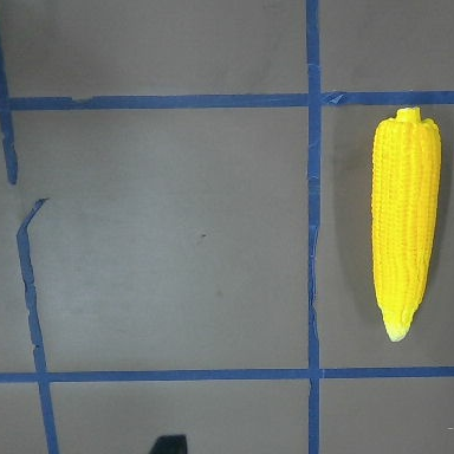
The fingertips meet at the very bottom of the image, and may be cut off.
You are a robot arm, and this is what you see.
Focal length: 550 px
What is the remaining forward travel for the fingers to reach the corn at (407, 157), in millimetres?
Looks like 248 mm.
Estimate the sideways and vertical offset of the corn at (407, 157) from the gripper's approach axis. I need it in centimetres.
The gripper should go 5.5 cm right and 9.8 cm up.
